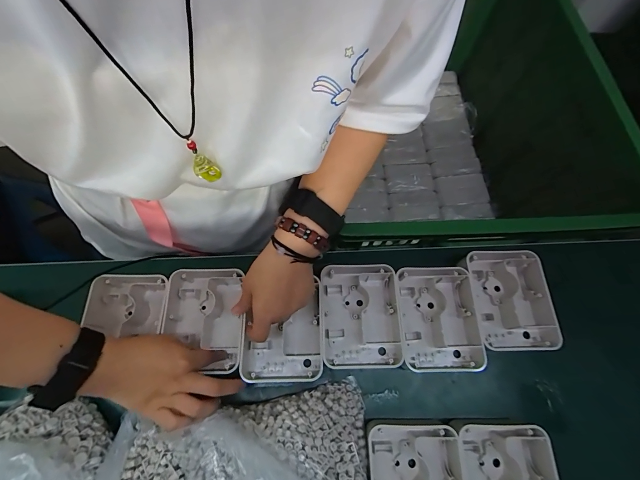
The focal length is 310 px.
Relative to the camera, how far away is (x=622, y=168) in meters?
0.482

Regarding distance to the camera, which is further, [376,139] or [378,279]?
[378,279]

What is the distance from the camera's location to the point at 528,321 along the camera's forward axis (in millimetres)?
427

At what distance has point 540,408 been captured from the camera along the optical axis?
15.24 inches

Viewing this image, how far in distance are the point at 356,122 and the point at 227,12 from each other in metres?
0.160

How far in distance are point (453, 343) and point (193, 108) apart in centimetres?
40.2

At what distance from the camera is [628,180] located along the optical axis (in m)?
0.478

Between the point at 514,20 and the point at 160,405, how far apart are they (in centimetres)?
90.2

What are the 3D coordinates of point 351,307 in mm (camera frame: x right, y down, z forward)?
(43, 93, 425)

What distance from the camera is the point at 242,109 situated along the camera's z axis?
0.193 metres

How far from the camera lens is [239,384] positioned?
349mm

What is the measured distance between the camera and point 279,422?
32.4cm

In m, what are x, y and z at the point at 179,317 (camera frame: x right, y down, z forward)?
(-0.190, 0.105, 0.415)

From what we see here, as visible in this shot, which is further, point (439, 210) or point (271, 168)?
point (439, 210)

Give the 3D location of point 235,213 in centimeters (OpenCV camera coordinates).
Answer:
(-9.9, -3.1, 35.8)

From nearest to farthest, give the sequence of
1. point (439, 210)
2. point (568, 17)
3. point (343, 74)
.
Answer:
1. point (343, 74)
2. point (568, 17)
3. point (439, 210)

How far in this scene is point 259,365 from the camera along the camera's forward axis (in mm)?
398

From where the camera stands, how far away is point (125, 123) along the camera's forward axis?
185 mm

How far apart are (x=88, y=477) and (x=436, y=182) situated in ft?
2.703

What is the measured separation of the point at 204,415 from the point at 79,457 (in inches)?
5.07

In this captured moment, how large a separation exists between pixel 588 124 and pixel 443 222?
1.164ft

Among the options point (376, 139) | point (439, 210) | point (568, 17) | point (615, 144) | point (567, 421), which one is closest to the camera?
point (376, 139)

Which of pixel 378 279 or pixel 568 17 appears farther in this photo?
pixel 568 17
